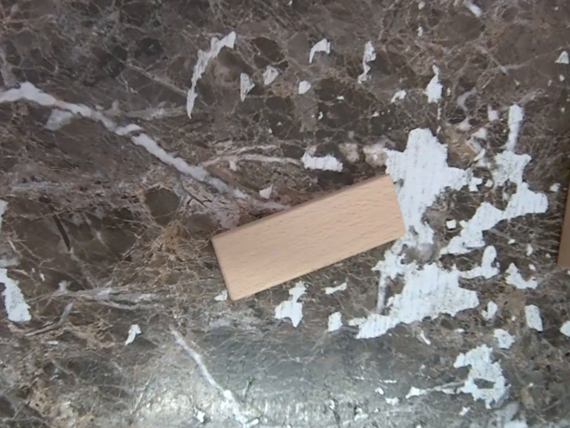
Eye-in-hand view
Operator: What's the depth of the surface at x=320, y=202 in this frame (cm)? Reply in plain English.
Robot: It's about 19.4 cm away.
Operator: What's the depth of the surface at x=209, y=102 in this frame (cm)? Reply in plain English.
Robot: It's about 19.6 cm away.
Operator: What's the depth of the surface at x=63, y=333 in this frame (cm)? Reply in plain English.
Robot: It's about 18.2 cm away.
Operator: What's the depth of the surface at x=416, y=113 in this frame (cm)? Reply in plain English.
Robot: It's about 21.8 cm away.
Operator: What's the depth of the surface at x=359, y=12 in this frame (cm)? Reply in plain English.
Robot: It's about 21.1 cm away.
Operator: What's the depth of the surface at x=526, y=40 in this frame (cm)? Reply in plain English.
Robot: It's about 23.0 cm away.
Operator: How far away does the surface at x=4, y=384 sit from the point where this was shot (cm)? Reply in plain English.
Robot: That's 17.7 cm.
